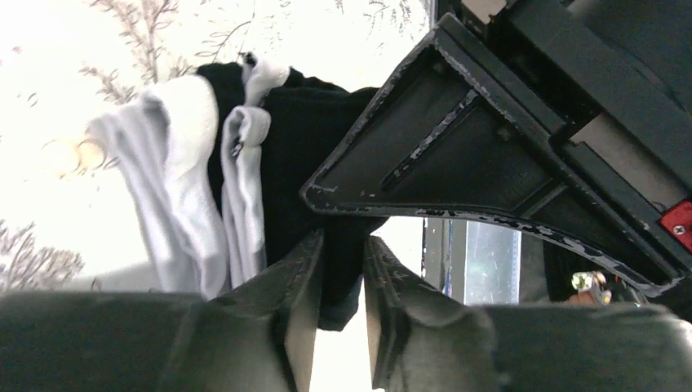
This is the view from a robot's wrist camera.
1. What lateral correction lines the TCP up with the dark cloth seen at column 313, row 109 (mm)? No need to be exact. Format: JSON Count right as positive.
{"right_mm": -11}
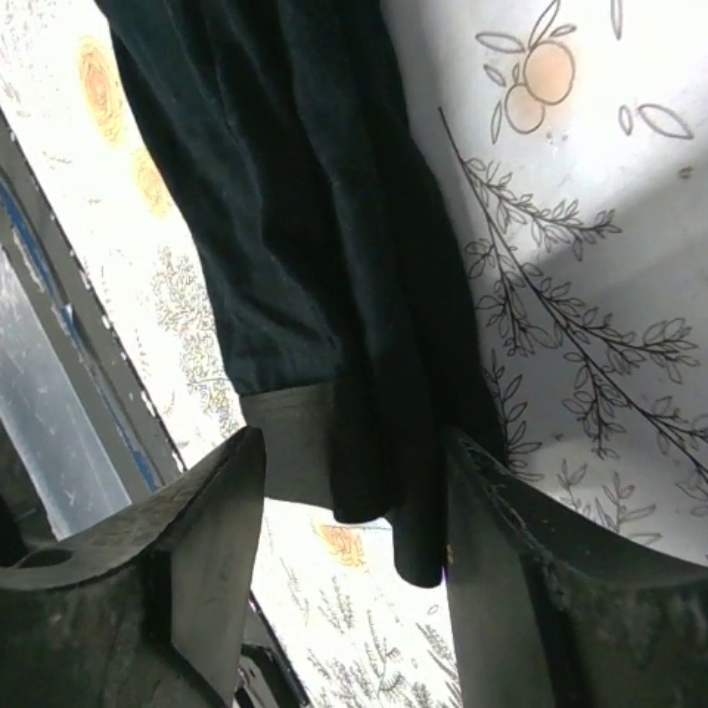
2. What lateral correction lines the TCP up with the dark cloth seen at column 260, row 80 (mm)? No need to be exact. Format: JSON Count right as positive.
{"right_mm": -18}
